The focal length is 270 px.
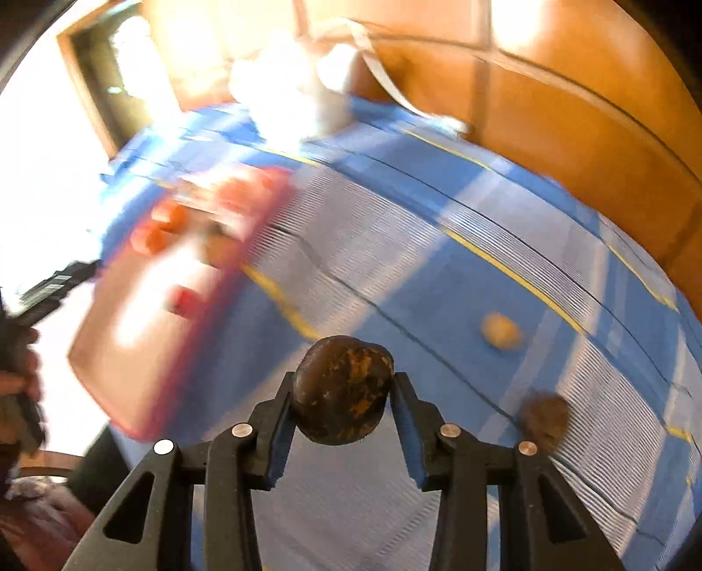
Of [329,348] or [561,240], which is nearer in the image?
[329,348]

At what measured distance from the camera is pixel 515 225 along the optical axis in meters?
0.24

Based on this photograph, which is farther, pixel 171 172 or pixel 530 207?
pixel 171 172

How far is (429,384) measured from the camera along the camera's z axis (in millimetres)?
173

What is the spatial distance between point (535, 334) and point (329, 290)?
176 mm

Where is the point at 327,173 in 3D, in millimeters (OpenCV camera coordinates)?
(-21, -155, 288)

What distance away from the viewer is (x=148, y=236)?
256 millimetres

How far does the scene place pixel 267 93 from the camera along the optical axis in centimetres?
29.0

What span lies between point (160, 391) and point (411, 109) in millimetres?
446

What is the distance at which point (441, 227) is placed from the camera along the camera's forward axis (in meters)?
0.24

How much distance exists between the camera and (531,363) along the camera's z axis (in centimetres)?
16.9

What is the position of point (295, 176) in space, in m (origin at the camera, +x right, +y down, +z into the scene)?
(-0.063, -0.163, 0.308)

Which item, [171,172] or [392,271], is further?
[171,172]

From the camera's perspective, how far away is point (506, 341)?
0.17 metres

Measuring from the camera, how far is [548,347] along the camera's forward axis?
0.17 m

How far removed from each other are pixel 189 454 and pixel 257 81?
1.485 ft

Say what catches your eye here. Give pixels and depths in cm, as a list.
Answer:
- pink-rimmed tray (176,369): 16.7 cm
- small yellow fruit (500,332): 17.1 cm
- blue checked cloth (439,272): 21.8 cm
- dark brown fruit (343,390): 9.5 cm

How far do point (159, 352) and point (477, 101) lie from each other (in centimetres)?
52.4
